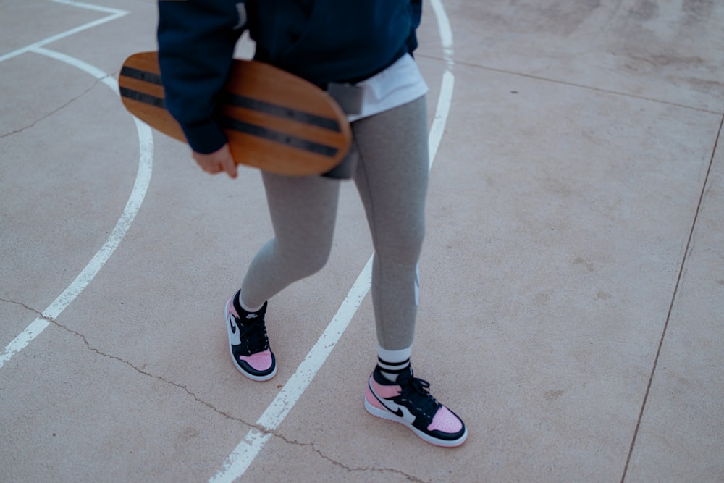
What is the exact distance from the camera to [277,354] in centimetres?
243

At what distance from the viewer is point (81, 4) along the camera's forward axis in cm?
626

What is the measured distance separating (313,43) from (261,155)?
328mm

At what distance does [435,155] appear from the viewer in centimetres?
363

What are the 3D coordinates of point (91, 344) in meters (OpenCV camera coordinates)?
(-1.22, 0.46, 2.44)

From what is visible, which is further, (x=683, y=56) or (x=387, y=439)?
(x=683, y=56)

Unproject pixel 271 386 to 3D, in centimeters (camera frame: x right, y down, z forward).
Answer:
(-38, 61, 229)

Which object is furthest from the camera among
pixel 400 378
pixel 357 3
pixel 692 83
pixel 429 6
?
pixel 429 6

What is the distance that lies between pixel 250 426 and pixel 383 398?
1.75ft

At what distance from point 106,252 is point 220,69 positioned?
6.40 feet

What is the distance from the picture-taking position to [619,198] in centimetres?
325

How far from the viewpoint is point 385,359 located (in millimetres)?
2002

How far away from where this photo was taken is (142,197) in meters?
3.31

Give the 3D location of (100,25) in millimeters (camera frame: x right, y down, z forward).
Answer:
(-2725, -2252, 5660)

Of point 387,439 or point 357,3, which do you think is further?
point 387,439

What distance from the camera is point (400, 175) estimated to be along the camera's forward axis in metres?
1.57

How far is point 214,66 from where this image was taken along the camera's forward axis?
4.33 ft

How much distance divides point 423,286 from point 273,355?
0.82 metres

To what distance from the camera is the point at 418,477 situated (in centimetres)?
196

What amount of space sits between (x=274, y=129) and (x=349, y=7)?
0.36m

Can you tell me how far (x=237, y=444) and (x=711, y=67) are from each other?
16.1ft

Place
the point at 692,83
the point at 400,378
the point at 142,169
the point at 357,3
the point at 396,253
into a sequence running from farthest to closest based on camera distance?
1. the point at 692,83
2. the point at 142,169
3. the point at 400,378
4. the point at 396,253
5. the point at 357,3

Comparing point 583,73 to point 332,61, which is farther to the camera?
point 583,73
